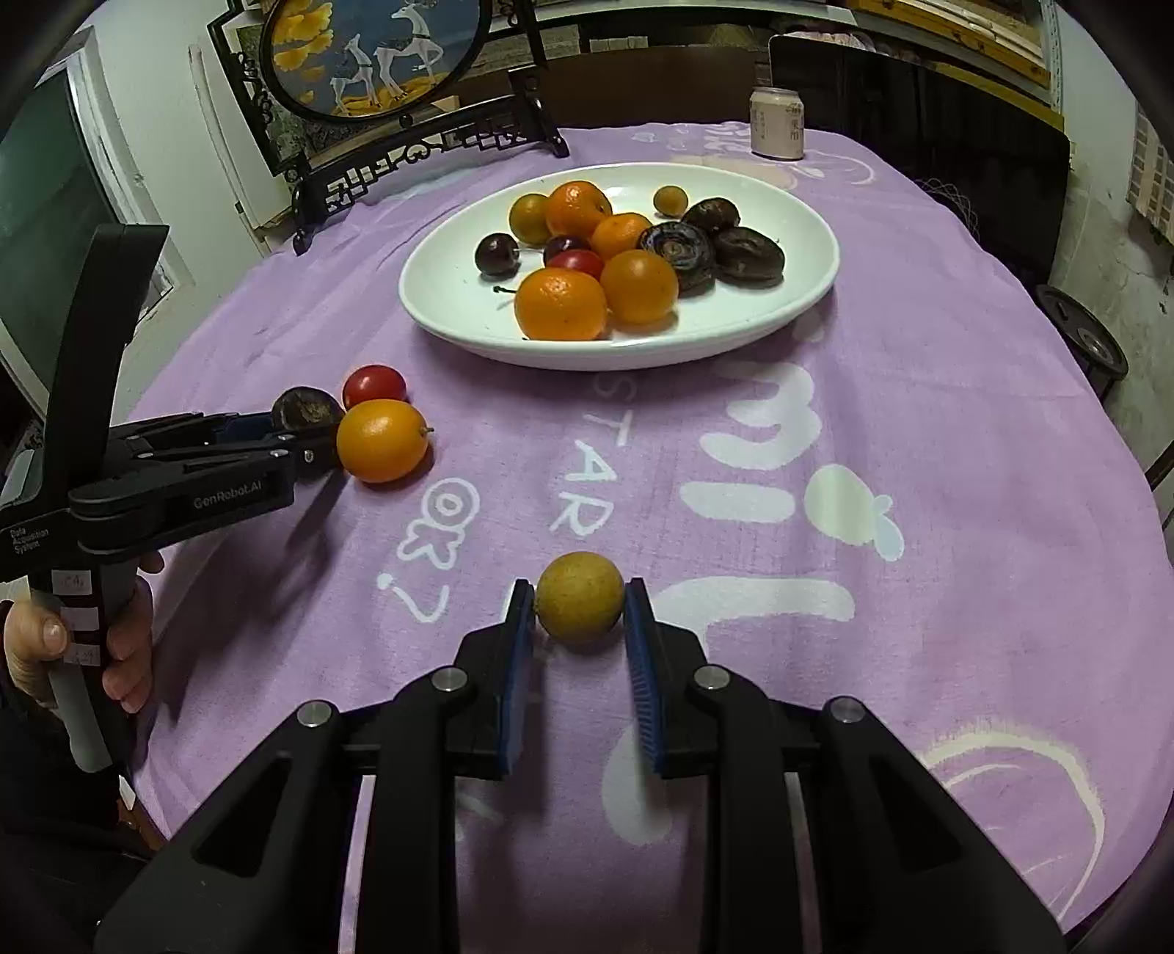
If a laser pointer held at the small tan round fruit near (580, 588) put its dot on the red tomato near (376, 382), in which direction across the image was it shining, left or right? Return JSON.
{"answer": "left"}

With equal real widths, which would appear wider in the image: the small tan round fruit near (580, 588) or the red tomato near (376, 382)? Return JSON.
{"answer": "the small tan round fruit"}

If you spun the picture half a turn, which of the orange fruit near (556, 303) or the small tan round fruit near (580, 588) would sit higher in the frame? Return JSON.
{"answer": "the small tan round fruit"}

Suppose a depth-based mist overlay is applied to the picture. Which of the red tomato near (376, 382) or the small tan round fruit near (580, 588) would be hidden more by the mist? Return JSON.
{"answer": "the red tomato"}

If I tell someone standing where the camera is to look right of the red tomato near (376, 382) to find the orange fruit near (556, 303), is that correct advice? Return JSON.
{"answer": "yes"}

